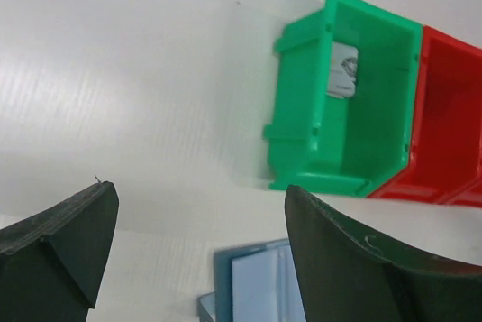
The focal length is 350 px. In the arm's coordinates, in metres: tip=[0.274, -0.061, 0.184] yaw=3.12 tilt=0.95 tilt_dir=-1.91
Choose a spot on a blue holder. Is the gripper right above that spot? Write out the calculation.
Blue holder: at (253, 307)
Where the gripper would land: (127, 166)
Gap right in the picture ≈ 0.125 m
Gap up in the picture ≈ -0.143 m
Picture right, in the arm's axes = (cos(yaw), sin(yaw)) = (cos(3.12), sin(3.12)) = (-1.000, 0.022)
Picture up, in the arm's axes = (-sin(yaw), cos(yaw)) = (-0.022, -1.000)
Move = gap right · picture right + gap up · picture up = 0.125 · (-1.000, 0.022) + (-0.143) · (-0.022, -1.000) = (-0.122, 0.146) m
New position = tip + move = (0.274, -0.061) + (-0.122, 0.146) = (0.152, 0.085) m
Distance to move = √((-0.122)² + 0.146²) = 0.190 m
Lined up (within 0.02 m)? 0.190 ≥ 0.02, so no
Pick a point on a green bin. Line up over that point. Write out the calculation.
Green bin: at (333, 144)
Where the gripper would land: (127, 166)
Gap right in the picture ≈ 0.231 m
Gap up in the picture ≈ 0.022 m
Picture right, in the arm's axes = (cos(yaw), sin(yaw)) = (cos(3.12), sin(3.12)) = (-1.000, 0.022)
Picture up, in the arm's axes = (-sin(yaw), cos(yaw)) = (-0.022, -1.000)
Move = gap right · picture right + gap up · picture up = 0.231 · (-1.000, 0.022) + 0.022 · (-0.022, -1.000) = (-0.231, -0.017) m
New position = tip + move = (0.274, -0.061) + (-0.231, -0.017) = (0.043, -0.078) m
Distance to move = √((-0.231)² + (-0.017)²) = 0.232 m
Lined up already (within 0.02 m)? 0.232 ≥ 0.02, so no
